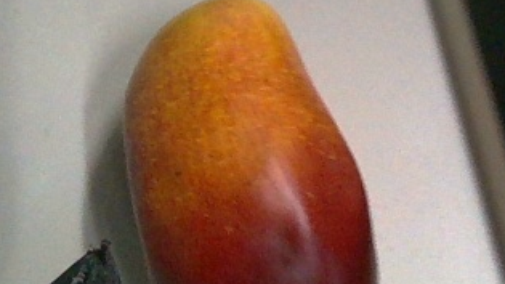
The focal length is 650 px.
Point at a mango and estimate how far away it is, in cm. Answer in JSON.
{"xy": [247, 210], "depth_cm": 15.3}
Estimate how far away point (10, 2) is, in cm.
24.0
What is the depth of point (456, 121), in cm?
22.7
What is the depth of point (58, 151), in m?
0.216
